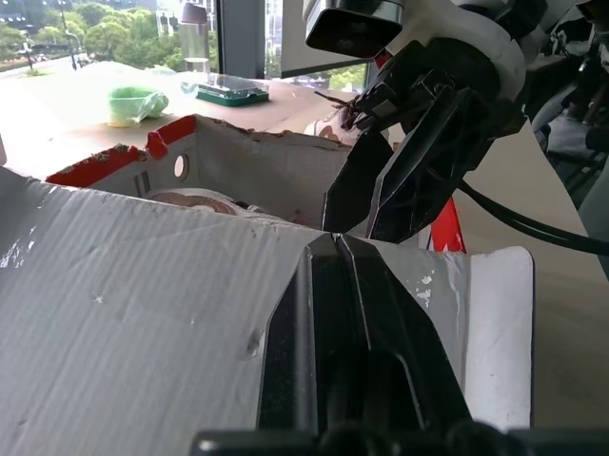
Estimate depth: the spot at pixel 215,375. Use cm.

10.9 centimeters

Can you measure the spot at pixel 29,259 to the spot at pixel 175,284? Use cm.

6.0 centimeters

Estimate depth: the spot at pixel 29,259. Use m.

0.138 meters

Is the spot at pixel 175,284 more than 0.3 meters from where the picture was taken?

no

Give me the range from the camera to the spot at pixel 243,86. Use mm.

681 millimeters

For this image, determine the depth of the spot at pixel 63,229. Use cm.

14.4 centimeters

